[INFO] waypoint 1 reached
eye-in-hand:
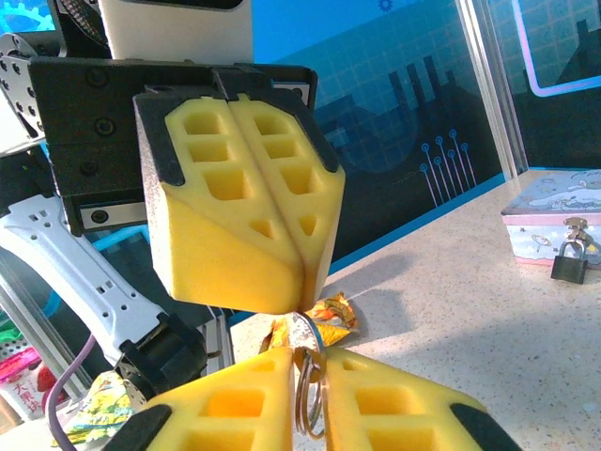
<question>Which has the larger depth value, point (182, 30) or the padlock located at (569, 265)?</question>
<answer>the padlock located at (569, 265)</answer>
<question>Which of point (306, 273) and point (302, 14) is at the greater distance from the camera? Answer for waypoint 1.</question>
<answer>point (302, 14)</answer>
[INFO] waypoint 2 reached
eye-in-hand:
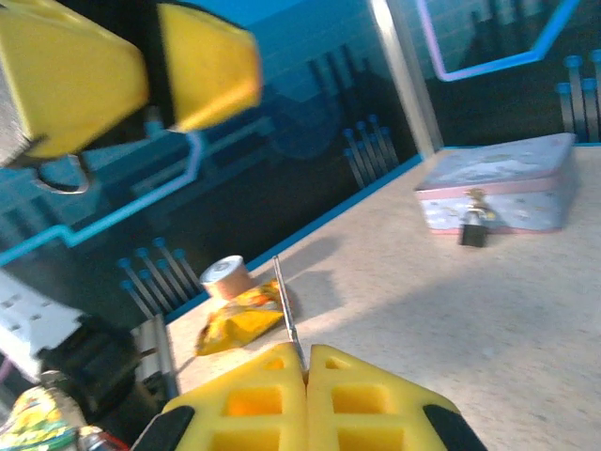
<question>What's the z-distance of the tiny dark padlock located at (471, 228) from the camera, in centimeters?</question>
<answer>47.2 cm</answer>
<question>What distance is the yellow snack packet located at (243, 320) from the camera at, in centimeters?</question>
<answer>49.4 cm</answer>
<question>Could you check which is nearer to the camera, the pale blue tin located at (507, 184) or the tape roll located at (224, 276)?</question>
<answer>the pale blue tin</answer>
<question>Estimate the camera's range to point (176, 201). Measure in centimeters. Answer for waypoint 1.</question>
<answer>8.1 cm</answer>
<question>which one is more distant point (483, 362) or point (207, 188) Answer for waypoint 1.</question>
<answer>point (483, 362)</answer>
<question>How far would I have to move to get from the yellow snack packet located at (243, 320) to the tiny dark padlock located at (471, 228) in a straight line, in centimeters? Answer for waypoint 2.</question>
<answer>32.4 cm</answer>
